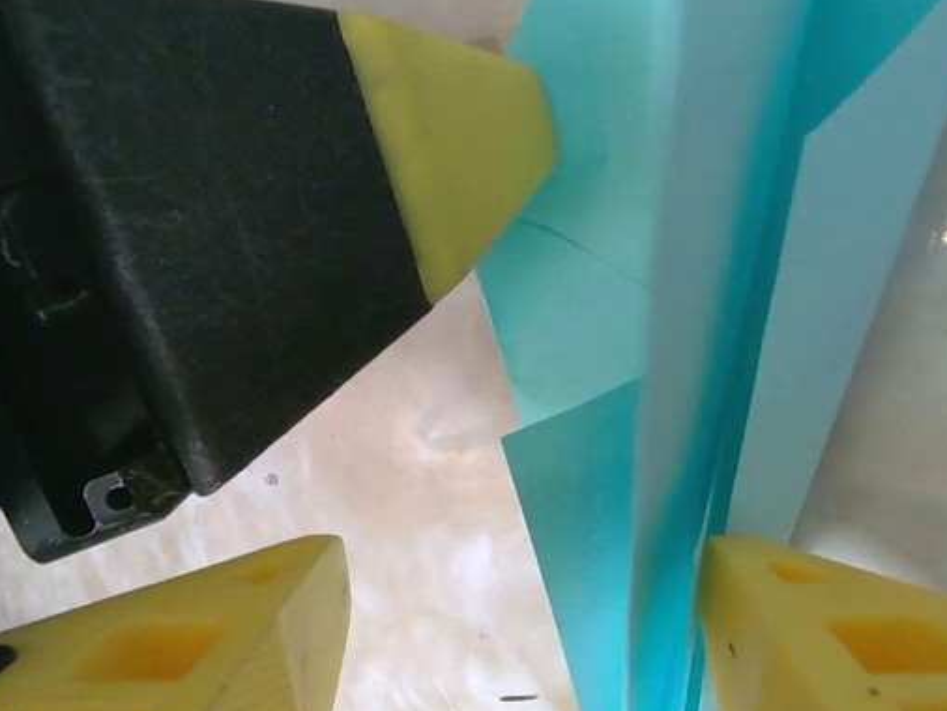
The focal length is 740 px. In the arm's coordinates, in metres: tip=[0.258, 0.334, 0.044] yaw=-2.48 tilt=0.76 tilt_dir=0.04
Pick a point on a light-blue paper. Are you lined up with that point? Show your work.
Light-blue paper: pixel (749, 32)
Going straight down, the gripper lands at: (633, 512)
Offset right in the image: about 0.020 m
Offset up in the image: about 0.068 m
Image right, in the arm's axes = (cos(yaw), sin(yaw)) = (cos(-2.48), sin(-2.48)) = (-0.789, -0.614)
Image up, in the arm's axes = (-sin(yaw), cos(yaw)) = (0.614, -0.789)
Move = offset right * image right + offset up * image up = 0.020 * (-0.789, -0.614) + 0.068 * (0.614, -0.789) = (0.026, -0.066) m
Target = tip + move = (0.258, 0.334) + (0.026, -0.066) = (0.284, 0.268) m
Length of the move = sqrt(0.026^2 + (-0.066)^2) = 0.071 m
Lined up (within 0.02 m)? 0.071 >= 0.02, so no
